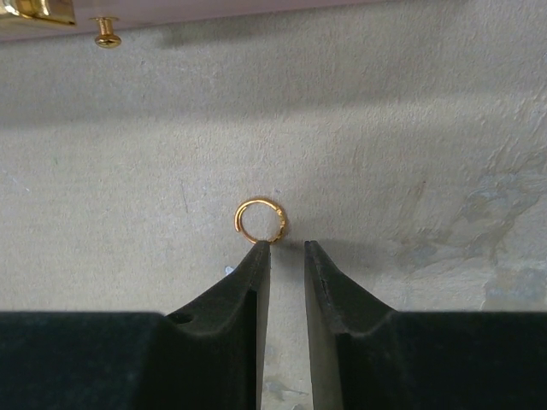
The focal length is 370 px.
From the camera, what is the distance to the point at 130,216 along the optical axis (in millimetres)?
164

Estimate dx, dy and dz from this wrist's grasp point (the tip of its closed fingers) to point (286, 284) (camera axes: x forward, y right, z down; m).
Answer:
(0.015, 0.001, 0.017)

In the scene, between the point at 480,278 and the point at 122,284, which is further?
the point at 122,284

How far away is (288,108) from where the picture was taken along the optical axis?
0.137 meters

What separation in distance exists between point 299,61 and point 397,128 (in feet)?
0.140

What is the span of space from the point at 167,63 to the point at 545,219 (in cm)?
15.5

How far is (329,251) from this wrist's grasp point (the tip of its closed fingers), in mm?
20

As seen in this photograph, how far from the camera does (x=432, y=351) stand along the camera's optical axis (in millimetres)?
32

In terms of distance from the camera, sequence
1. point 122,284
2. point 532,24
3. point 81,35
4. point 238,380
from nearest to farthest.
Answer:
point 238,380 → point 532,24 → point 81,35 → point 122,284

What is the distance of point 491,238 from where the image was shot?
0.469ft

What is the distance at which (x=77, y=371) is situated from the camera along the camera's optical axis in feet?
0.105

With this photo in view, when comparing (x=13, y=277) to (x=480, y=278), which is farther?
(x=13, y=277)

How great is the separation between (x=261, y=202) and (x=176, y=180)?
1.41 inches

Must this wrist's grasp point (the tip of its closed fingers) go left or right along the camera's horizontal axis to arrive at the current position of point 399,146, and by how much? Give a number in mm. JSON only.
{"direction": "right", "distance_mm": 41}

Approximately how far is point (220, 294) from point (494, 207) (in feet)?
0.363

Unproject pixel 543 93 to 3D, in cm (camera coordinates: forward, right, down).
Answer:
(12.2, 9.2, -3.8)

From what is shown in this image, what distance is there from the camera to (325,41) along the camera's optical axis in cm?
12.7

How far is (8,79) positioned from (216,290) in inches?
4.96

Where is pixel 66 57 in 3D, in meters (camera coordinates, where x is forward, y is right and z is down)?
(0.143, -0.078, -0.055)

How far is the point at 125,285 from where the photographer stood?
17.8 cm

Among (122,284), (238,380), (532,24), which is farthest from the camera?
(122,284)

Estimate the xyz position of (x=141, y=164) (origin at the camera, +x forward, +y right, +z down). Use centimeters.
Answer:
(15.4, -5.4, -1.7)

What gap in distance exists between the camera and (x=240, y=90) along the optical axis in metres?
0.137

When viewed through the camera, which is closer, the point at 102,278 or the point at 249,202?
the point at 249,202

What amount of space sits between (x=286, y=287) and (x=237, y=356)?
0.100 m

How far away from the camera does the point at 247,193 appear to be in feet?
0.498

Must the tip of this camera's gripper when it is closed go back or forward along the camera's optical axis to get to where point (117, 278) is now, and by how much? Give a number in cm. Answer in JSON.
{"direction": "forward", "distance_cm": 2.8}
